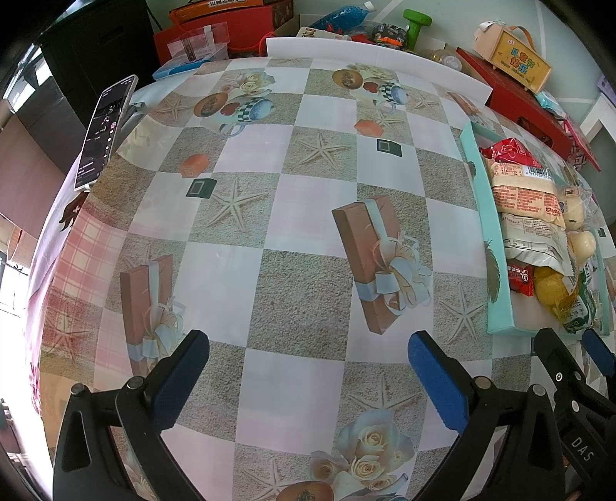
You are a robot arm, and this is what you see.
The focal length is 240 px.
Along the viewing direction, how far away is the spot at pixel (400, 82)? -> 23.4 centimetres
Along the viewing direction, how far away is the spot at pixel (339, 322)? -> 14.4 centimetres
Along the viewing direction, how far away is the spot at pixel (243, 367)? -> 13.4 centimetres
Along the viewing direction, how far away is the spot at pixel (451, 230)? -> 16.8 centimetres
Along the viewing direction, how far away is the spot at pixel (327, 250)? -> 15.9 centimetres
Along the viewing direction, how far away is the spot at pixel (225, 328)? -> 14.2 centimetres
